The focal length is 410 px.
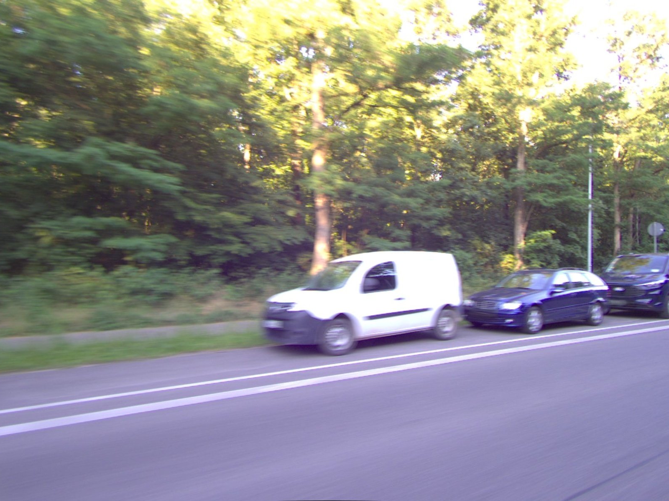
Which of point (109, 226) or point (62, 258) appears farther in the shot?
point (109, 226)

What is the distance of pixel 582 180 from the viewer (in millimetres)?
24942

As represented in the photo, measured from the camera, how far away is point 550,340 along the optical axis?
808 centimetres

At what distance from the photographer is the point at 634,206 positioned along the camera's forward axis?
2965 centimetres

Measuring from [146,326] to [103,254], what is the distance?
18.9 feet

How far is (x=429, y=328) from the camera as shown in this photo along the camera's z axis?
8.46m

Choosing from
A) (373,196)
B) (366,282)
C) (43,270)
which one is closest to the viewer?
(366,282)

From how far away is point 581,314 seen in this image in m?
10.5

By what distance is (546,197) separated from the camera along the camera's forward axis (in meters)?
20.2

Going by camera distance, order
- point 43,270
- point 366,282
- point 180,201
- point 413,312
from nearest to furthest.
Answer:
point 366,282 < point 413,312 < point 43,270 < point 180,201

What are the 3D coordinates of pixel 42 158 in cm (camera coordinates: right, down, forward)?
(-728, -221, 1023)

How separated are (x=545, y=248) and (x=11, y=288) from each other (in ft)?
76.1

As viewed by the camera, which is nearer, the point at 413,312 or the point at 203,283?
the point at 413,312

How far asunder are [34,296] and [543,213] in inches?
880

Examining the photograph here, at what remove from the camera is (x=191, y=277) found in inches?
490

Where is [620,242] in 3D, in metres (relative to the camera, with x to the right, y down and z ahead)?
(18.58, -0.49, 26.84)

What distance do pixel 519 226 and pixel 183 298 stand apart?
17.5 metres

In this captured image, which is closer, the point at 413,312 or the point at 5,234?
the point at 413,312

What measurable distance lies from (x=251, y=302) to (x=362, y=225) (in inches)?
295

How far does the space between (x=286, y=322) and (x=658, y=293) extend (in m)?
11.6

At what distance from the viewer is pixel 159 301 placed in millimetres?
11683

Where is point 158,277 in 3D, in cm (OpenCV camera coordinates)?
(-517, 76, 1205)

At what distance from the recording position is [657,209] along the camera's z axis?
26.0 metres
